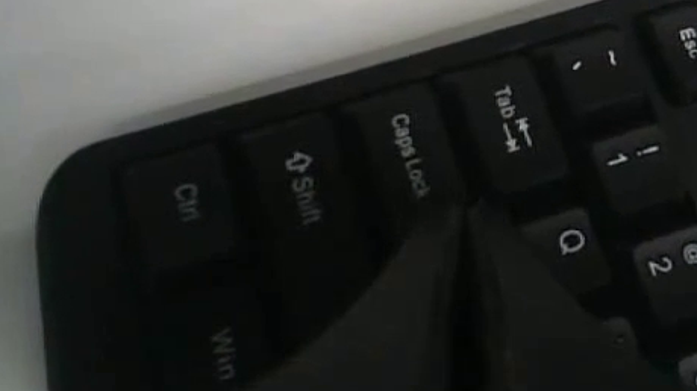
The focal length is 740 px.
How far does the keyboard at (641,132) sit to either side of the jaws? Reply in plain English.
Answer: Lining my fingers up with the keyboard takes a sideways move of 3.3 cm right.
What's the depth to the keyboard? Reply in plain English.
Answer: Relative to the camera, the keyboard sits at a depth of 13.5 cm.
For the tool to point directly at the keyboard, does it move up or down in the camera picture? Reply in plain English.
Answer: In image space, the end effector points at the keyboard after moving up.
